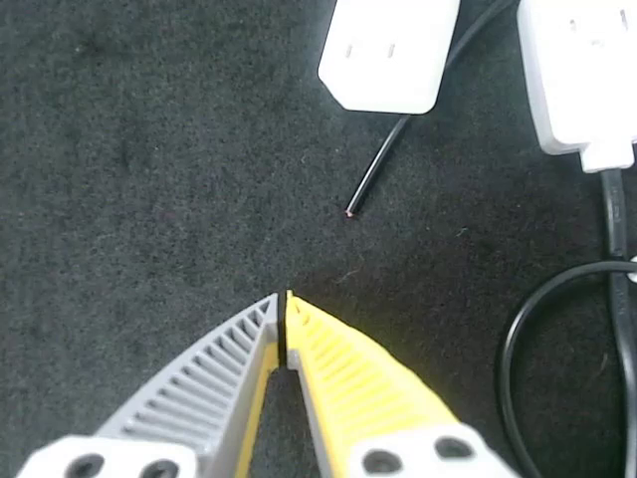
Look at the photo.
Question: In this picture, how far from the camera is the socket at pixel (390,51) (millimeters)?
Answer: It's 119 millimeters away.

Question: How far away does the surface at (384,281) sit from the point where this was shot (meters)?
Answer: I'd say 0.135 meters.

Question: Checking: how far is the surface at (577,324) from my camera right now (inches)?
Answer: Its depth is about 5.2 inches.

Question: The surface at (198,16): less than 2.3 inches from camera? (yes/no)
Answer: No

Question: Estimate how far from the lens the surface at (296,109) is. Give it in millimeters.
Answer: That's 140 millimeters.

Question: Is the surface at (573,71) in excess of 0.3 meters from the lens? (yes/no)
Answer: No

